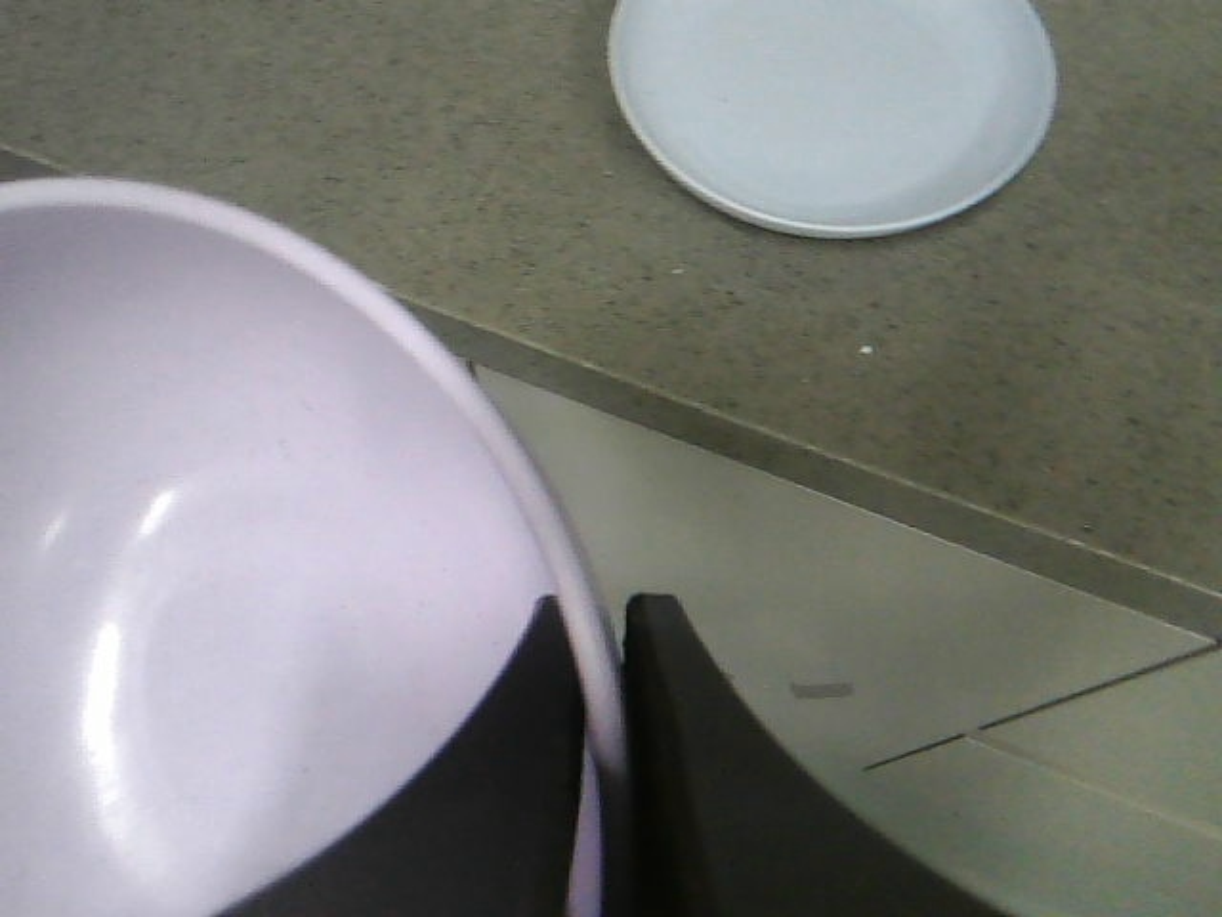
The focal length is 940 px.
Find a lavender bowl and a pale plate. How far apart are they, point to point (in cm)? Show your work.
Lavender bowl: at (249, 574), depth ≈ 15.7 cm
Pale plate: at (831, 107), depth ≈ 47.7 cm
Gap across the image ≈ 25.2 cm
Depth gap = 47.7 - 15.7 = 32.0 cm
Total distance = sqrt(gap across the image^2 + depth gap^2) = sqrt(25.2^2 + 32.0^2) = 40.7 cm
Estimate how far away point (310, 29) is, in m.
0.508
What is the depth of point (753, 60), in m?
0.487
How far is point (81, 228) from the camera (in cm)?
12.6
